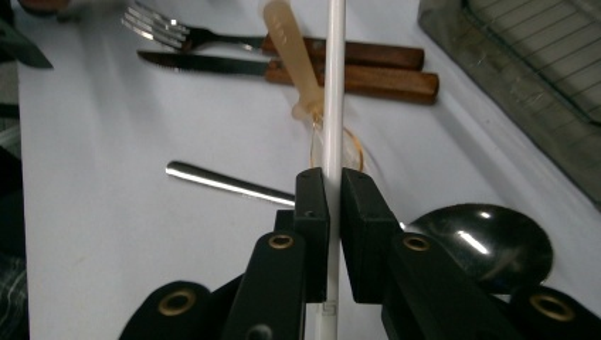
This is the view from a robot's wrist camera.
* **range to the spot at [91, 29] (centimetres):** 24.7
* **the spot at [427, 196] vs the spot at [58, 245] farther:** spot at [58, 245]
* **camera range to the spot at [433, 43] (centimetres):** 17.9
* **camera depth of the spot at [228, 261] (centimetres):** 15.1
